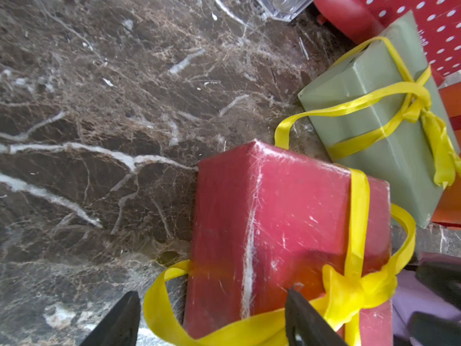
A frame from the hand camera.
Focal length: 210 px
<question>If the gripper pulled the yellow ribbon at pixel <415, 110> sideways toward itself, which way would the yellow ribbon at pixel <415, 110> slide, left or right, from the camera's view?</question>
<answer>left</answer>
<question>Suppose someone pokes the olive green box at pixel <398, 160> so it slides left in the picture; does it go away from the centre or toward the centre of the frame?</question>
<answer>toward the centre</answer>
